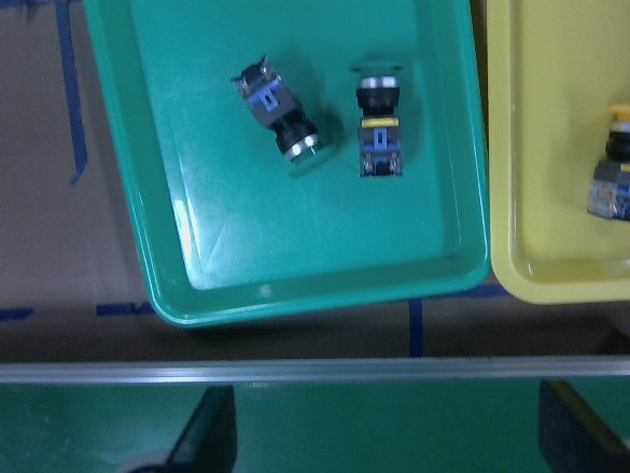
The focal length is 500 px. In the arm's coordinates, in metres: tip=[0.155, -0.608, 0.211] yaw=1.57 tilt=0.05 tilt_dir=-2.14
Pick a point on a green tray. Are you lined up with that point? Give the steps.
Green tray: at (245, 238)
Where the gripper would land: (376, 268)
Gap right in the picture ≈ -0.098 m
Gap up in the picture ≈ 0.023 m
Picture right, in the arm's axes = (cos(yaw), sin(yaw)) = (cos(1.57), sin(1.57)) = (0.001, 1.000)
Picture up, in the arm's axes = (-sin(yaw), cos(yaw)) = (-1.000, 0.001)
Move = gap right * picture right + gap up * picture up = -0.098 * (0.001, 1.000) + 0.023 * (-1.000, 0.001) = (-0.023, -0.098) m
New position = tip + move = (0.155, -0.608) + (-0.023, -0.098) = (0.132, -0.706) m
Distance to move = sqrt((-0.023)^2 + (-0.098)^2) = 0.101 m
Lined up (within 0.02 m)? 0.101 >= 0.02, so no
